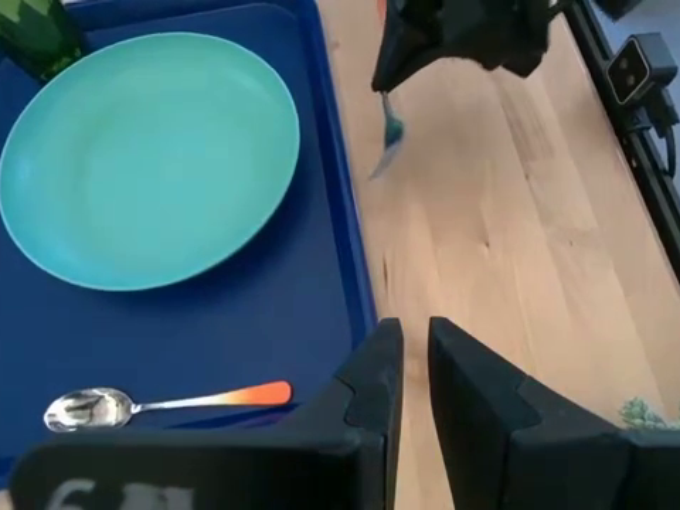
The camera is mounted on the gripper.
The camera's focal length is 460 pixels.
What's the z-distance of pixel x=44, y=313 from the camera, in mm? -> Pixel x=44, y=313 sits 378 millimetres from the camera.
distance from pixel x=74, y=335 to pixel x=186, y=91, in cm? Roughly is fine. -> The distance from pixel x=74, y=335 to pixel x=186, y=91 is 24 centimetres.
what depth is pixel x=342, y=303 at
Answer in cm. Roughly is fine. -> In this image, the depth of pixel x=342, y=303 is roughly 37 centimetres.
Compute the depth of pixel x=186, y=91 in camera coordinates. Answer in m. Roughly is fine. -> The estimated depth of pixel x=186, y=91 from the camera is 0.45 metres.
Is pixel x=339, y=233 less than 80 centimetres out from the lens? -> Yes
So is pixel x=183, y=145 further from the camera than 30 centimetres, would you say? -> Yes
